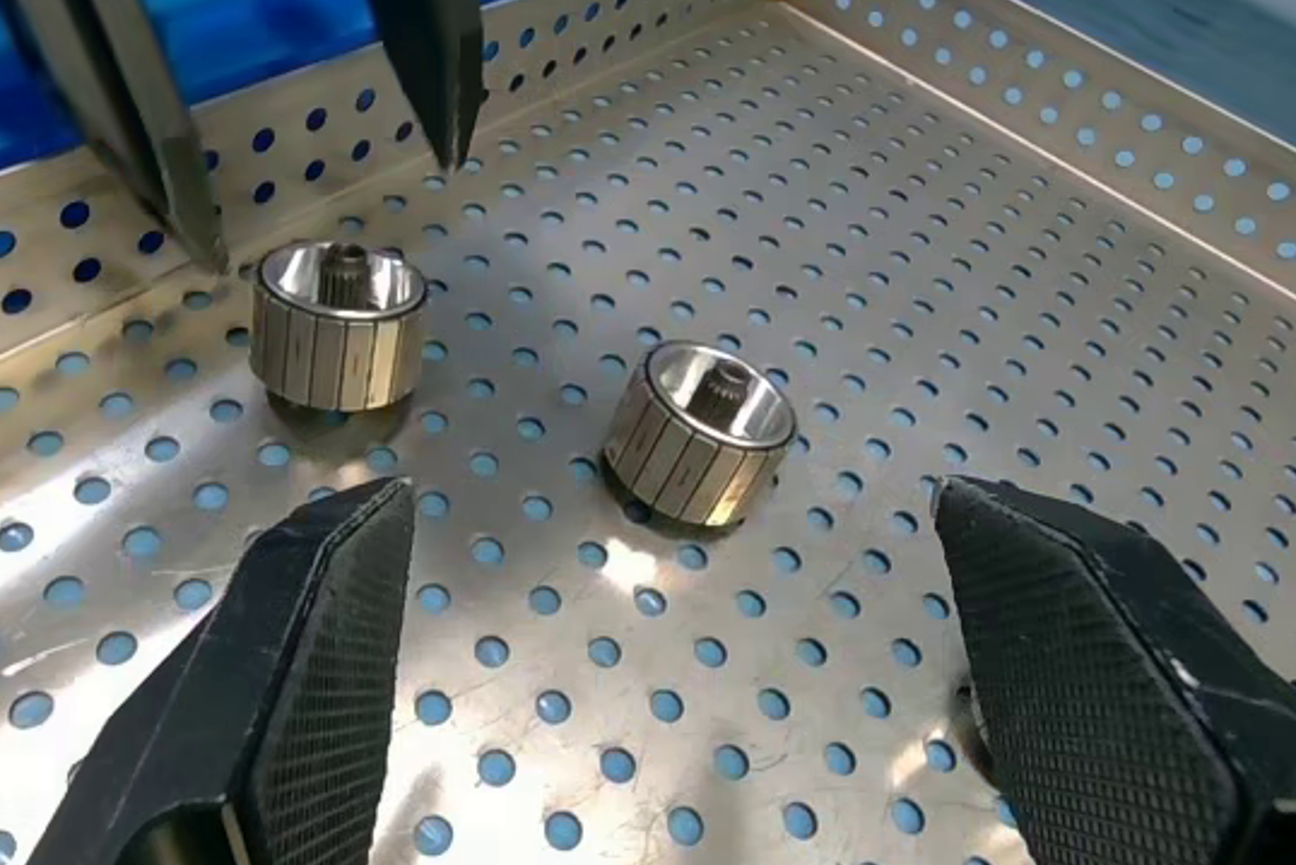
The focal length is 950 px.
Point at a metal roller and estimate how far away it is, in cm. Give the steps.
Location: (702, 430)
Edge pixels: (660, 511), (736, 358)
Apparent span = √((736 − 660)² + (511 − 358)²) = 171 px
Real span ≈ 3.4 cm
Depth = focal length × real span ÷ apparent span = 950 × 3.4 ÷ 171 = 18.9 cm
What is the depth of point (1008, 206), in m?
0.318
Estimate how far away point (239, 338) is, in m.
0.207
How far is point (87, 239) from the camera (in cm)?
18.8
